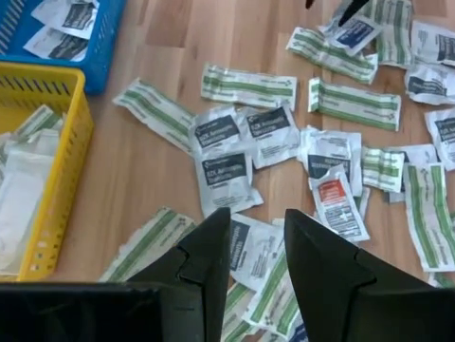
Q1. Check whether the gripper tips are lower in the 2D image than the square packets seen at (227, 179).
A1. Yep.

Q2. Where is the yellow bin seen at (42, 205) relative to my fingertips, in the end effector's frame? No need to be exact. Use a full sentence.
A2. Using the gripper's own axes, the move from the fingertips to the yellow bin seen at (42, 205) is 126 mm to the left, 26 mm down and 69 mm forward.

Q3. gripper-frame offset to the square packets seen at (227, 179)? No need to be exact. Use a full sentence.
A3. In the end effector's own frame, reaching the square packets seen at (227, 179) takes a move of 16 mm to the left, 33 mm down and 134 mm forward.

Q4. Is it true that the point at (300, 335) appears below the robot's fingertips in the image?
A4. Yep.

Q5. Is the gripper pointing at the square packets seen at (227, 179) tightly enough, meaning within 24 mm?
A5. nope

